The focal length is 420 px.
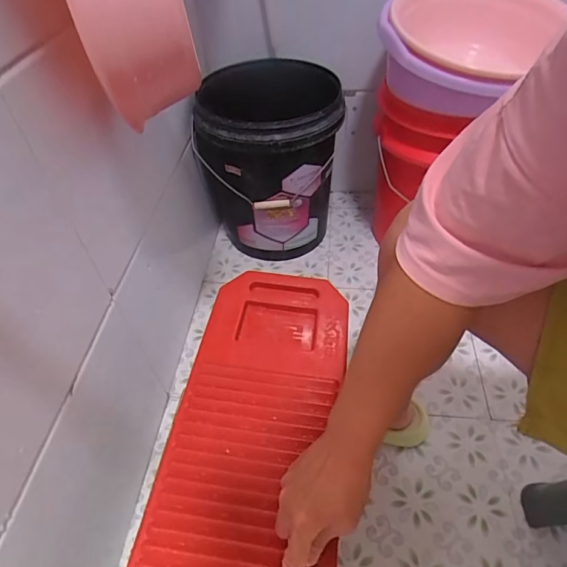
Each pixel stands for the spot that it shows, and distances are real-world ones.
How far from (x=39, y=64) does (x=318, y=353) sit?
1.504 ft

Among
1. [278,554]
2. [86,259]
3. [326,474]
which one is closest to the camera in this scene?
[326,474]

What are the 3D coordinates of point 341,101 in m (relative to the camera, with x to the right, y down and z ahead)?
(0.116, -0.366, 0.842)

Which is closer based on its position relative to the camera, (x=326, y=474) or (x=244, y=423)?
(x=326, y=474)

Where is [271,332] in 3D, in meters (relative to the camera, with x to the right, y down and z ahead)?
(-0.018, 0.071, 0.601)

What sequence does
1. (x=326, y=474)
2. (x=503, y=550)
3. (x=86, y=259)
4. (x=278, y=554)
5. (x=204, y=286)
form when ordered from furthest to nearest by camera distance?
(x=204, y=286)
(x=503, y=550)
(x=86, y=259)
(x=278, y=554)
(x=326, y=474)

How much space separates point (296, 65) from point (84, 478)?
93.1cm

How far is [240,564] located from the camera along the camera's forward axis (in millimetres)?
398

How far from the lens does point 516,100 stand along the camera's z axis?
0.790ft

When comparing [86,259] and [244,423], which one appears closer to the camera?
[244,423]

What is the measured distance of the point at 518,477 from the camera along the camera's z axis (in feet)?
2.278

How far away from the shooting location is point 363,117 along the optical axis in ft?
3.596

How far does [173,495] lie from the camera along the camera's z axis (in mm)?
435

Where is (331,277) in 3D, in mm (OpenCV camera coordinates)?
(119, -14, 1037)

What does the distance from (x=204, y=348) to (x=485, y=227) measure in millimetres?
392

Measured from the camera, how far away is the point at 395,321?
0.344m

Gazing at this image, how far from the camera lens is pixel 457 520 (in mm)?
657

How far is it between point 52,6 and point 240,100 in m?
0.662

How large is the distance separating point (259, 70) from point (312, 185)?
0.315m

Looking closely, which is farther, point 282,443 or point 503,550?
point 503,550

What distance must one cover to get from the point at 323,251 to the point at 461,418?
0.521 meters

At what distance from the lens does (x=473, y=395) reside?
2.609 ft

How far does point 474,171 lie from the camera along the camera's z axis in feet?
0.894
